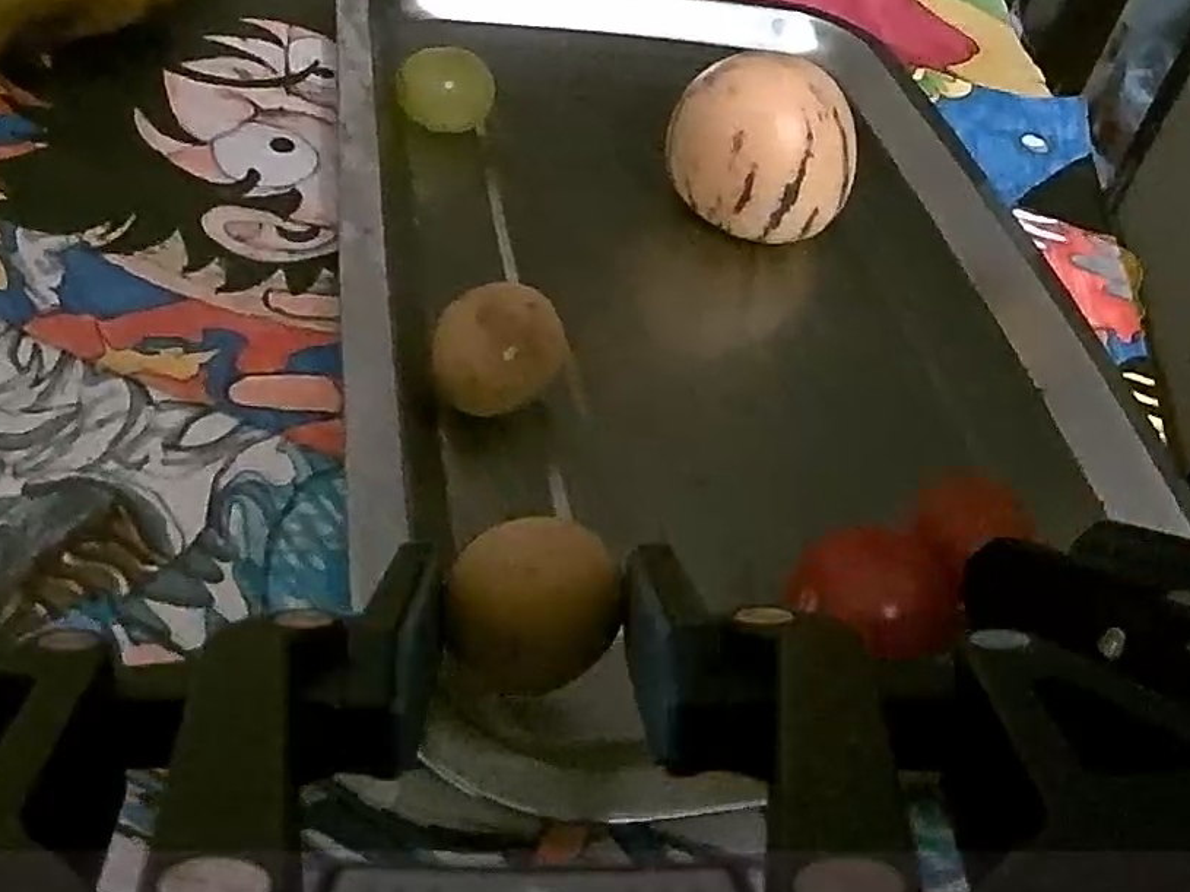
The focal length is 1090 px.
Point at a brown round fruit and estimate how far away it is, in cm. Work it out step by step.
Pixel: (501, 346)
Edges: (430, 370), (563, 329)
Span in the image = sqrt((563 - 430)^2 + (370 - 329)^2) = 139 px
True span: about 2.8 cm
Depth = focal length * true span / span in the image = 1090 * 2.8 / 139 = 22.0 cm
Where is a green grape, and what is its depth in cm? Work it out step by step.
Pixel: (446, 88)
Edges: (394, 89), (495, 89)
Span in the image = 495 - 394 = 101 px
True span: about 2.9 cm
Depth = focal length * true span / span in the image = 1090 * 2.9 / 101 = 31.3 cm
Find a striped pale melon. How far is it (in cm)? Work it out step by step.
Pixel: (759, 149)
Edges: (665, 148), (856, 148)
Span in the image = 856 - 665 = 191 px
True span: about 5.3 cm
Depth = focal length * true span / span in the image = 1090 * 5.3 / 191 = 30.2 cm
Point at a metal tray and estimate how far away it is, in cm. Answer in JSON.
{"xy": [888, 380], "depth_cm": 27.1}
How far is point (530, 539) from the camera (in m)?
0.14
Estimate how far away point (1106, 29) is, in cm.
215.0
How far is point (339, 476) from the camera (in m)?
0.21
